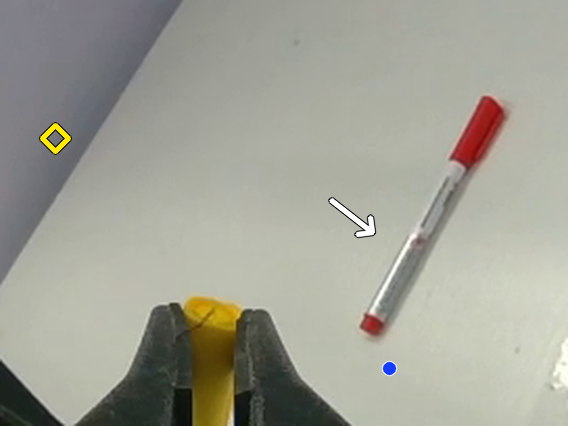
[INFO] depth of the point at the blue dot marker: 395 millimetres.
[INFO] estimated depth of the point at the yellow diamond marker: 792 millimetres.
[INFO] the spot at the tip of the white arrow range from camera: 457 millimetres.
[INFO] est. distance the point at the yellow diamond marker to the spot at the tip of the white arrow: 440 millimetres.
